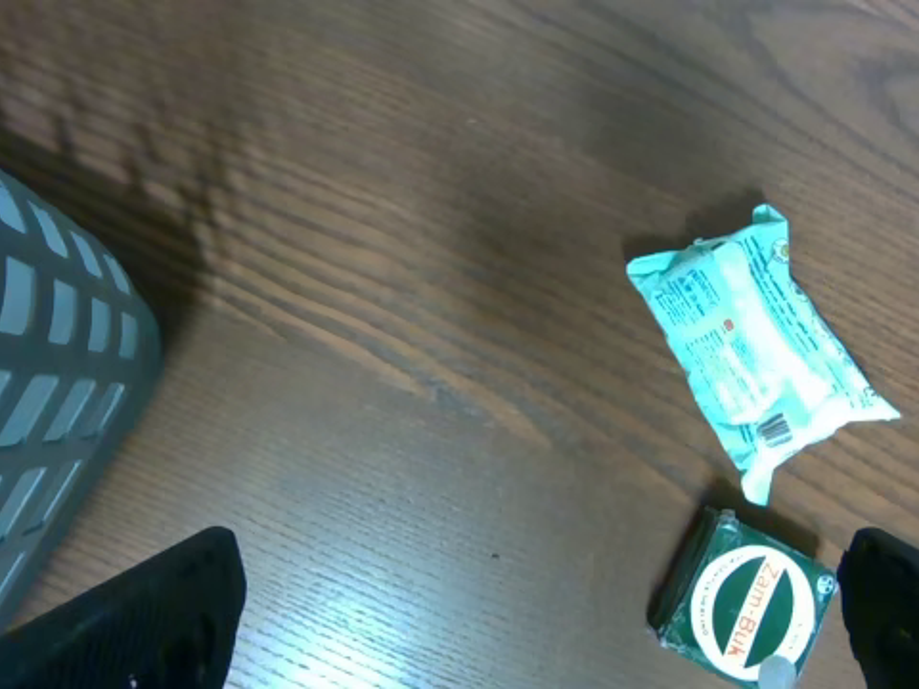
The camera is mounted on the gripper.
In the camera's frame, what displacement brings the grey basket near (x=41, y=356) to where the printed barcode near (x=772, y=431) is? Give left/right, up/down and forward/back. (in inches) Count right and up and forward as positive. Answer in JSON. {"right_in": 9.8, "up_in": -1.4, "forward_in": 3.7}
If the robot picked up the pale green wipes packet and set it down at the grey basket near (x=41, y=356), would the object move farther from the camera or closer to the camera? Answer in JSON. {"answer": "closer"}
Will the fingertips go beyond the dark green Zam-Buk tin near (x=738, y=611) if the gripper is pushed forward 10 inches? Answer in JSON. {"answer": true}
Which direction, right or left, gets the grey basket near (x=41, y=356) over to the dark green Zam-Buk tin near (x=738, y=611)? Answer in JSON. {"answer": "right"}
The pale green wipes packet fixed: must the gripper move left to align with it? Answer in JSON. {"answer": false}
